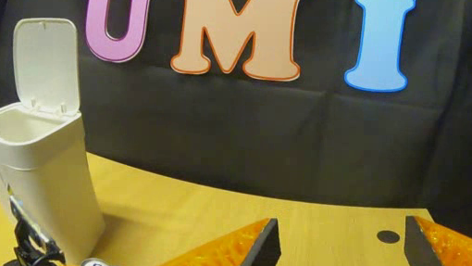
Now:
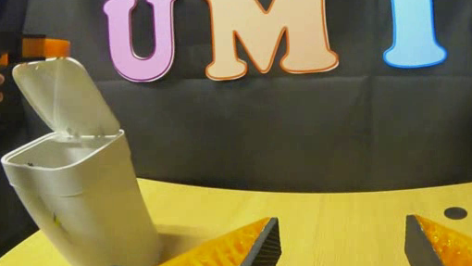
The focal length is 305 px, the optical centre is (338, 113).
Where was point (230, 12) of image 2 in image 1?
[204, 8]
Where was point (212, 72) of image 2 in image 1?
[176, 64]
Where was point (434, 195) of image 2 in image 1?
[375, 215]
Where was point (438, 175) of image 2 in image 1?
[379, 198]
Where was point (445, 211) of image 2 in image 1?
[379, 233]
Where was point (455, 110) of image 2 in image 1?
[404, 137]
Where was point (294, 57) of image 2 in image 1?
[257, 63]
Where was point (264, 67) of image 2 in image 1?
[227, 67]
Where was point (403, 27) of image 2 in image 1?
[370, 49]
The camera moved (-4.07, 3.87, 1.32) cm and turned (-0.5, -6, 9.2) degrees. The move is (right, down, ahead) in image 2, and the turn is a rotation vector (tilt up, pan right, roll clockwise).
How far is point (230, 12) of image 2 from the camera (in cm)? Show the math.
Match in image 1: (204, 8)
Lens distortion: too large to triangulate
Estimated depth ≈ 71.9 cm
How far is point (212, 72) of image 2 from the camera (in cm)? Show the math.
Match in image 1: (176, 64)
Lens distortion: too large to triangulate
Estimated depth ≈ 75.5 cm
